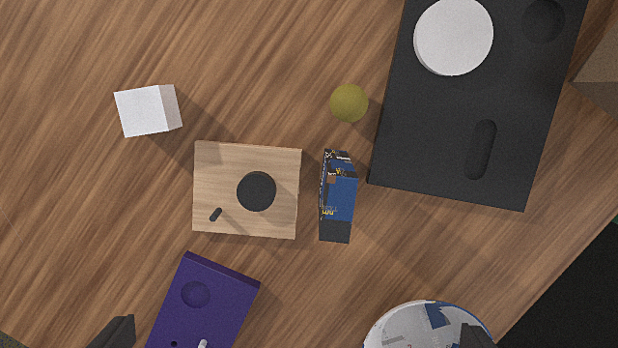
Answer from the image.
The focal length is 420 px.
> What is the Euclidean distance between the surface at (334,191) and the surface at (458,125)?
4.7 in
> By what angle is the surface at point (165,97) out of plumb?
1 degree
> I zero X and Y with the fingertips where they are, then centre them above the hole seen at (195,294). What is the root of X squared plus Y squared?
4.7 in
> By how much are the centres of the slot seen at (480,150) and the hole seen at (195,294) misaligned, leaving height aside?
8.9 in
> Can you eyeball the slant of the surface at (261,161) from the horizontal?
0 degrees
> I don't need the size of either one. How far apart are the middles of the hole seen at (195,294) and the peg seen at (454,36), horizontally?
9.8 in
